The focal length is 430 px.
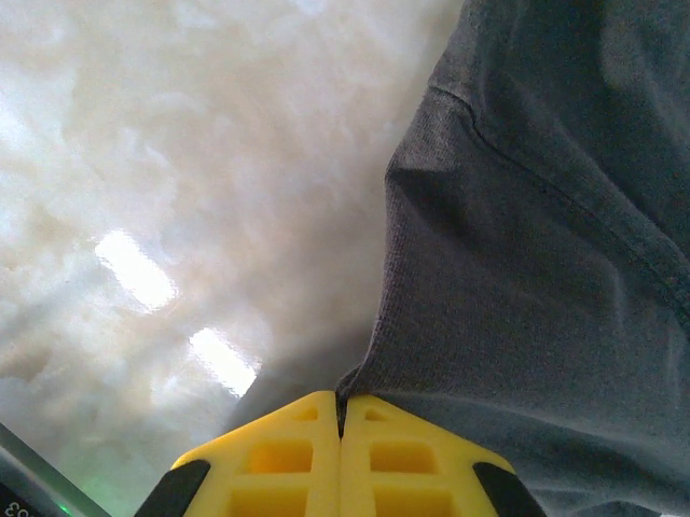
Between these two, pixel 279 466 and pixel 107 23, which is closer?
pixel 279 466

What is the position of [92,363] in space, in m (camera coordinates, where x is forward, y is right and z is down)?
(0.149, -0.087, 0.036)

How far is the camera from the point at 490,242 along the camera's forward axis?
0.497ft

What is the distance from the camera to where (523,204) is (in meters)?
0.155

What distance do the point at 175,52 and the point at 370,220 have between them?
3.26 inches

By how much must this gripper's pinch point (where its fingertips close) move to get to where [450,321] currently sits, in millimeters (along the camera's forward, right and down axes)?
(38, 34, -16)

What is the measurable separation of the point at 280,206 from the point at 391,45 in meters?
0.065

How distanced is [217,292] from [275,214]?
3.4 centimetres

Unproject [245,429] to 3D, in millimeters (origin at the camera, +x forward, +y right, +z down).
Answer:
(74, -16, 29)

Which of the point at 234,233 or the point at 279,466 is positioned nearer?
the point at 279,466

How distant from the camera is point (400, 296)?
12.1 cm

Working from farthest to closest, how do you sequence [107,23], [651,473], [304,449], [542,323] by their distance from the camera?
[651,473], [542,323], [107,23], [304,449]

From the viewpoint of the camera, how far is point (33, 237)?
0.453 ft

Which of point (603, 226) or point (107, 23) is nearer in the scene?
point (107, 23)

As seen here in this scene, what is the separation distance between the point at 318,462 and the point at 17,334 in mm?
132

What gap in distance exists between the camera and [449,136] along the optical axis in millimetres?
144

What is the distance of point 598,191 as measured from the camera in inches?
6.12

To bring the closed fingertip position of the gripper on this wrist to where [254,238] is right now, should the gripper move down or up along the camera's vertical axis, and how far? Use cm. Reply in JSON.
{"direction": "up", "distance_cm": 4.2}

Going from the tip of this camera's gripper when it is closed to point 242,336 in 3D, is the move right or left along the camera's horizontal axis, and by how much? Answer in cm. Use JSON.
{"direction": "left", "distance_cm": 3.5}

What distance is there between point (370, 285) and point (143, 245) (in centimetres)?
8.0

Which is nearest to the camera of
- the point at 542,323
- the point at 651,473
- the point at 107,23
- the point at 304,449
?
the point at 304,449

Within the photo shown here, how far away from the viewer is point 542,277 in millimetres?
156

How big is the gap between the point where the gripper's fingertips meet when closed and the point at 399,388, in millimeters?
27

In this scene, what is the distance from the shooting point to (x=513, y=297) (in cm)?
15.0

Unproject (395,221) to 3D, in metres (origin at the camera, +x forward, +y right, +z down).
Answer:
(0.129, 0.017, -0.012)

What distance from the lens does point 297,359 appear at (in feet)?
0.517

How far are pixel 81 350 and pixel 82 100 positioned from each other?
84mm
